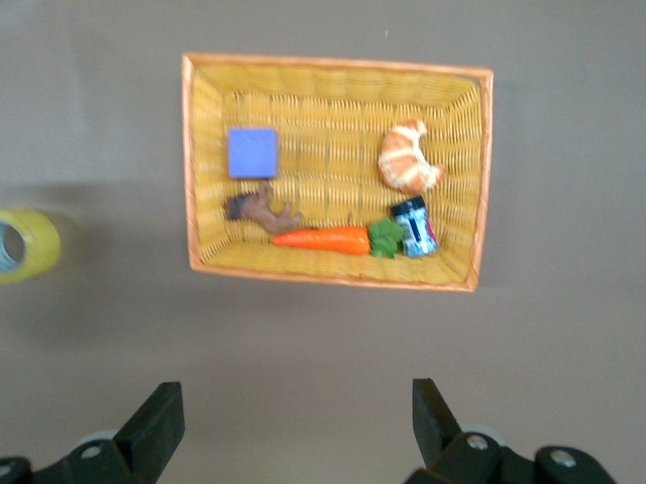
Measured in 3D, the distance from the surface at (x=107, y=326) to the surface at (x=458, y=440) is 65 cm.
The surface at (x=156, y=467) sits 13 cm from the camera.
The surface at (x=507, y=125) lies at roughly 56 cm from the camera.
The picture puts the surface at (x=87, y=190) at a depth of 59 cm.
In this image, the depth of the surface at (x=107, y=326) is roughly 62 cm.
